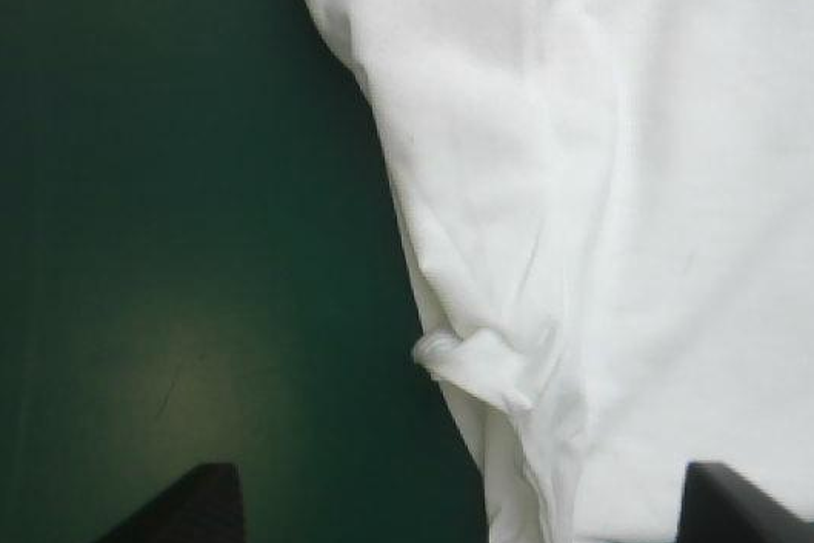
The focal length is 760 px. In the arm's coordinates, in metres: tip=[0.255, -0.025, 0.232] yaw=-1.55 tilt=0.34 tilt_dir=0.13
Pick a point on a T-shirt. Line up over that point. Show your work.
T-shirt: at (665, 246)
Spot straight below the gripper: (479, 395)
Gap right in the image ≈ 0.066 m
Gap up in the image ≈ 0.050 m
Image right, in the arm's axes = (cos(yaw), sin(yaw)) = (cos(-1.55), sin(-1.55)) = (0.021, -1.000)
Image up, in the arm's axes = (-sin(yaw), cos(yaw)) = (1.000, 0.021)
Move = gap right · image right + gap up · image up = 0.066 · (0.021, -1.000) + 0.050 · (1.000, 0.021) = (0.051, -0.065) m
Goal = tip + move = (0.255, -0.025) + (0.051, -0.065) = (0.306, -0.090) m
Distance to move = √(0.051² + (-0.065)²) = 0.083 m
Lined up before the move (within 0.02 m)? 0.083 ≥ 0.02, so no
